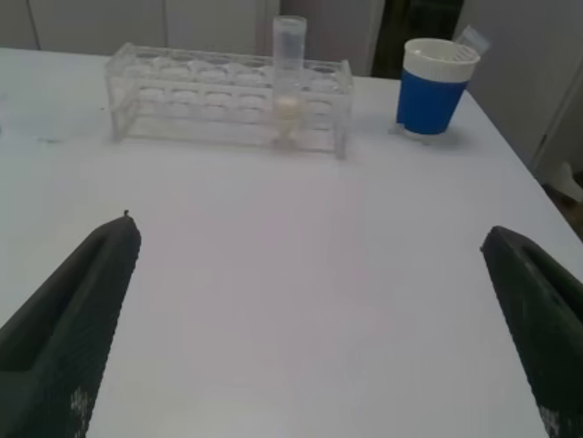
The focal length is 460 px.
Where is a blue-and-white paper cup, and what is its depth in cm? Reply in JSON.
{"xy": [439, 60], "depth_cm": 44.8}
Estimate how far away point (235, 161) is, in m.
0.447
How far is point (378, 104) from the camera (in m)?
0.580
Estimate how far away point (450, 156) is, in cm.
48.7
